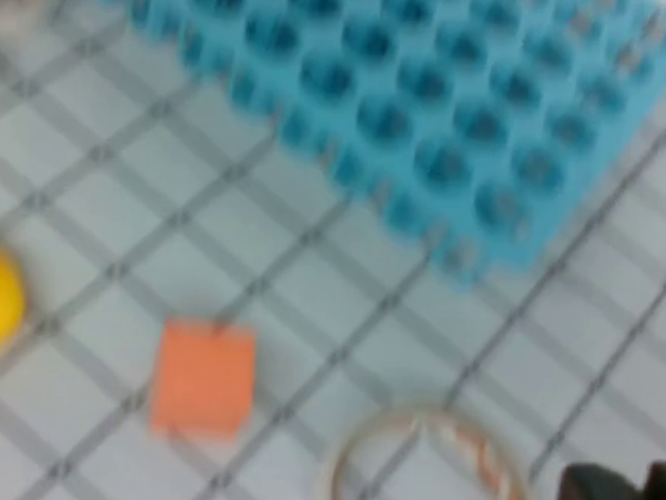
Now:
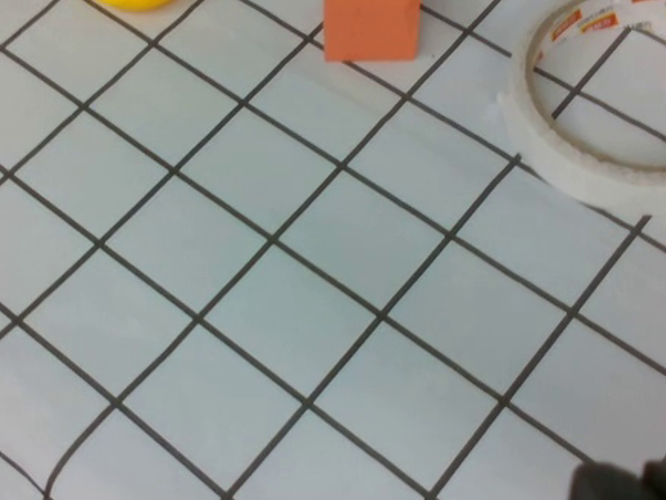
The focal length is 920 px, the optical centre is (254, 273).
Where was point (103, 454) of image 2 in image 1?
out of view
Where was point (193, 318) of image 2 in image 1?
out of view
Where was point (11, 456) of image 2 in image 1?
out of view
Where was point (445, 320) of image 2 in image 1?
out of view
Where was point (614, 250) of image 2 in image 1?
out of view
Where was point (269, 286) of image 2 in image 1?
out of view
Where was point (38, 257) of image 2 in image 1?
out of view
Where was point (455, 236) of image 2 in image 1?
out of view
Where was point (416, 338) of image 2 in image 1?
out of view
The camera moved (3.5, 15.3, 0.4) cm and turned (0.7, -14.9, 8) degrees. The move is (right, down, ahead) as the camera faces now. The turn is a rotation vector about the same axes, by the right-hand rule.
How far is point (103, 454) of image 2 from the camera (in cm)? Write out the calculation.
In image 1: out of view, so can't triangulate
Depth by eye ≈ 29.4 cm
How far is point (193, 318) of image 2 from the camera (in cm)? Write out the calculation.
In image 1: out of view, so can't triangulate
Depth by eye ≈ 31.5 cm
